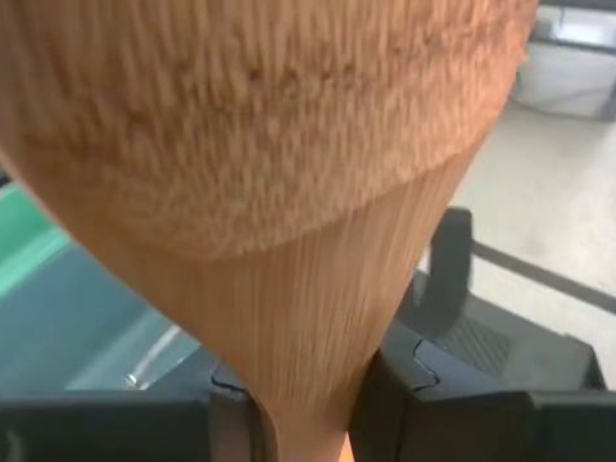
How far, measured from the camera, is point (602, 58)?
2.571 meters

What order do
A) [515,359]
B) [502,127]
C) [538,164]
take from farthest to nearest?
[502,127]
[538,164]
[515,359]

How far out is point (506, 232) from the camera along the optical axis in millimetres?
1729

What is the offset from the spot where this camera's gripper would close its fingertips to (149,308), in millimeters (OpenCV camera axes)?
(-157, 58, 290)

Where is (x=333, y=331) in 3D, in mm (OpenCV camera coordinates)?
(4, 15, 64)

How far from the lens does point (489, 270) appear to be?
1.594 m

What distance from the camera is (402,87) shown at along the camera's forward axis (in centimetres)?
5.0

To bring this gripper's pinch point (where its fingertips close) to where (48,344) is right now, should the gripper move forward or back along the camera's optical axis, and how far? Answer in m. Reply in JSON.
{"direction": "forward", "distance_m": 0.209}

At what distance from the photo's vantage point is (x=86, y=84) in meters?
0.039

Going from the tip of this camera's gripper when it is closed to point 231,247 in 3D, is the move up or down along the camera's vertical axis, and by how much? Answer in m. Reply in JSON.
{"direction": "up", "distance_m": 0.017}

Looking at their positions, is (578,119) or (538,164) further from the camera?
(578,119)

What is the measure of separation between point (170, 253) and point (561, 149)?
2.423 metres

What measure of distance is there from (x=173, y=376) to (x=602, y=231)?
79.75 inches

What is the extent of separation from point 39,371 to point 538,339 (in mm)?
577

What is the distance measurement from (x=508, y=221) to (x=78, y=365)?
1755 millimetres

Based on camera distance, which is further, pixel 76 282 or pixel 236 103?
pixel 76 282

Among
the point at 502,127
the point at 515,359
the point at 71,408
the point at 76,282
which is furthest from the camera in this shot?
the point at 502,127

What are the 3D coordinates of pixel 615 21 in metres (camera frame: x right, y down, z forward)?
(1.582, -1.088, 2.326)

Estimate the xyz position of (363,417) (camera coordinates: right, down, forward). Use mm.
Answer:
(10, 36, 81)

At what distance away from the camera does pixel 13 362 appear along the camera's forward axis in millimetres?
297

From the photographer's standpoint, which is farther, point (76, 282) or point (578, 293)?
point (578, 293)

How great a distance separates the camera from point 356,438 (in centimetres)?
8.5

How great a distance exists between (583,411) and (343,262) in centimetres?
3.0

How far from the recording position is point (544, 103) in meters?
2.355

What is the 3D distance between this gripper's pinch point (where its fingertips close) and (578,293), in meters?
1.698

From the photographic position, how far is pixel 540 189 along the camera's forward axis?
190.3 centimetres

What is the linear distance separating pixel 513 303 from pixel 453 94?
1613 millimetres
